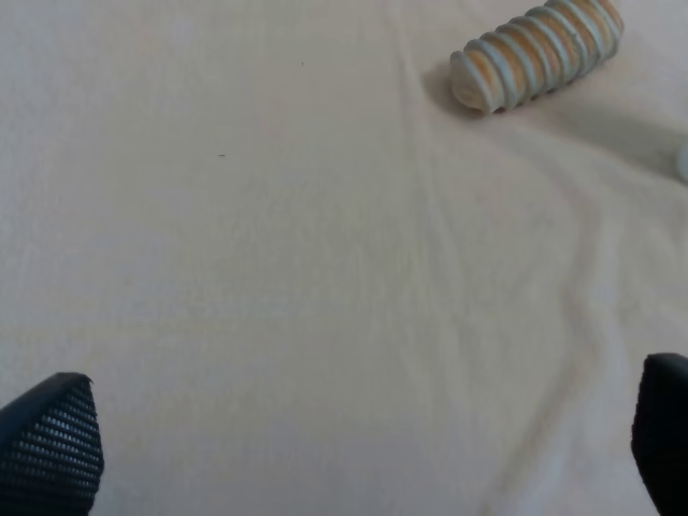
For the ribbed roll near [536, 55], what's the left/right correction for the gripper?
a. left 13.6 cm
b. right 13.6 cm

b

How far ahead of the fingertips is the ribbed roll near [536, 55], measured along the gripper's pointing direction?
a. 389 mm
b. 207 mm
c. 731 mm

a

